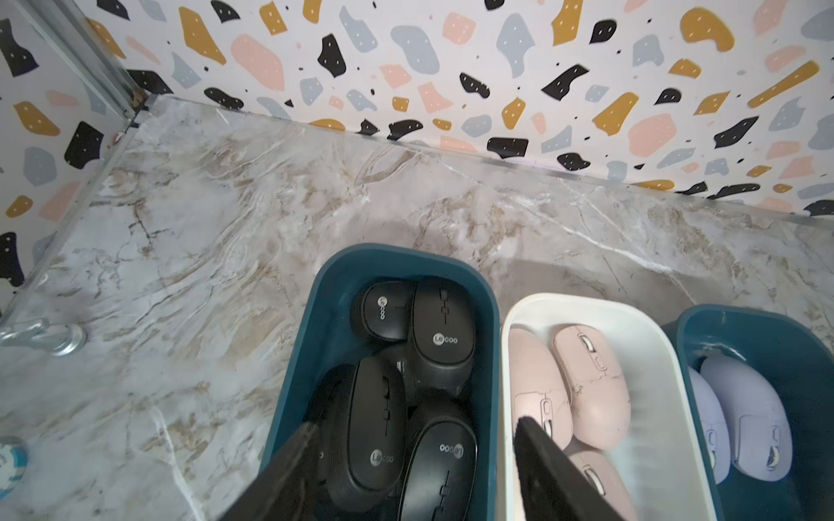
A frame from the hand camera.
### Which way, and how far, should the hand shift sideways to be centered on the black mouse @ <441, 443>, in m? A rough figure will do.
Right: 0.02 meters.

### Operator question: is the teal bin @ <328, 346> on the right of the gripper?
Nope.

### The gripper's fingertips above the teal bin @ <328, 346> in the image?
Nope.

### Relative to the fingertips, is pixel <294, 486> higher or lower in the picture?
Lower.

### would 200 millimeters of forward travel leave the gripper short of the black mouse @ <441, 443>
Nope.

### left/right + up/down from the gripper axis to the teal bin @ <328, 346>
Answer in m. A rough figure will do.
Left: 0.08 meters and down: 0.10 meters.

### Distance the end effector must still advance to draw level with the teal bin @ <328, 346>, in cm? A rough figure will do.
About 16 centimeters.

